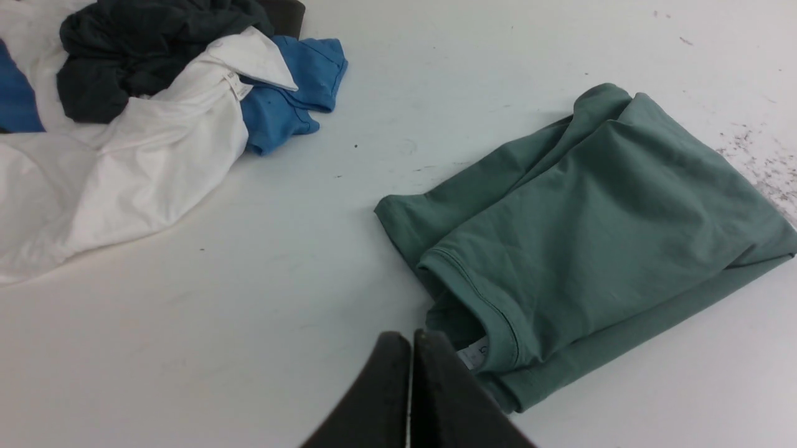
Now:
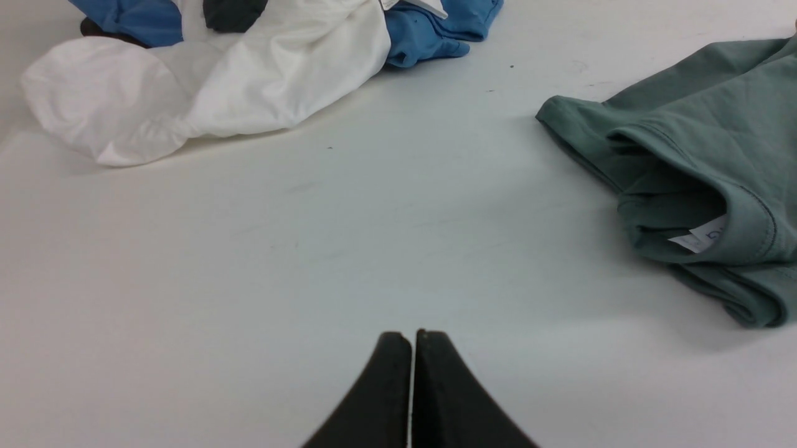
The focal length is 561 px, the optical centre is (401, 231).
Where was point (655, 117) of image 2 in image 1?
[453, 241]
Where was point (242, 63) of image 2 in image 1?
[112, 177]
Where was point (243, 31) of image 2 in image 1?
[105, 124]
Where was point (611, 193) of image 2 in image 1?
[427, 292]
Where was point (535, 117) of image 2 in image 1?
[373, 210]
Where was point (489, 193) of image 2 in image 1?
[337, 295]
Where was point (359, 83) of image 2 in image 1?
[222, 178]
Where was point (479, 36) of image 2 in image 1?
[328, 109]
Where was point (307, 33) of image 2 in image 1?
[169, 137]
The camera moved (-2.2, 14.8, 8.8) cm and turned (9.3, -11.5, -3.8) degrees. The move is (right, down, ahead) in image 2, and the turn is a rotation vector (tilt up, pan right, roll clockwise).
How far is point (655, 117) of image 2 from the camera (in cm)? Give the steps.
Match in image 1: (453, 241)
Lens distortion: small
With the camera's turn undone = (453, 241) rotated by (-9.3, 11.5, 3.8) degrees = (568, 343)
Disparity in y = 343 - 117 = 226 px
Pixels from centre = 343 - 231 = 112 px
Depth = (focal length × move down - pixels from centre × move ahead) / disparity = (561 × 14.8 - 112 × 8.8) / 226 = (8302.8 - 985.6) / 226 = 7317.2 / 226 = 32.4 cm
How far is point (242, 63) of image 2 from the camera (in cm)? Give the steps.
Match in image 1: (112, 177)
Lens distortion: small
With the camera's turn undone = (112, 177) rotated by (-9.3, 11.5, 3.8) degrees = (245, 255)
Disparity in y = 255 - 63 = 192 px
Pixels from centre = 255 - 231 = 24 px
Depth = (focal length × move down - pixels from centre × move ahead) / disparity = (561 × 14.8 - 24 × 8.8) / 192 = (8302.8 - 211.2) / 192 = 8091.6 / 192 = 42.1 cm
